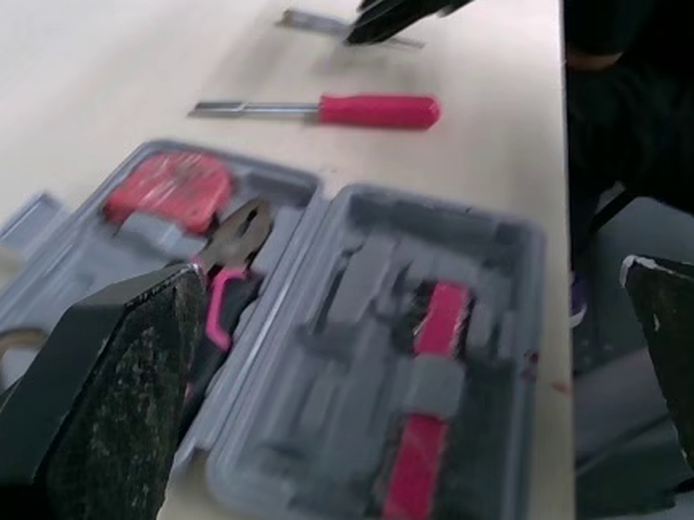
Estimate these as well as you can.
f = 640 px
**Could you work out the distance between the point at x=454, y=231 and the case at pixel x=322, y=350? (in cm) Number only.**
10.9

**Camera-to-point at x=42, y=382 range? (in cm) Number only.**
6.4

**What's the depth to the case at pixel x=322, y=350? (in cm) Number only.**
29.0

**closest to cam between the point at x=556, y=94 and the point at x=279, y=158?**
point at x=279, y=158

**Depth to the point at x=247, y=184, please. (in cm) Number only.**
37.0

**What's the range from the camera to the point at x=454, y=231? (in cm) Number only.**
35.0

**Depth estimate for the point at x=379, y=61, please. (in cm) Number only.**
51.8

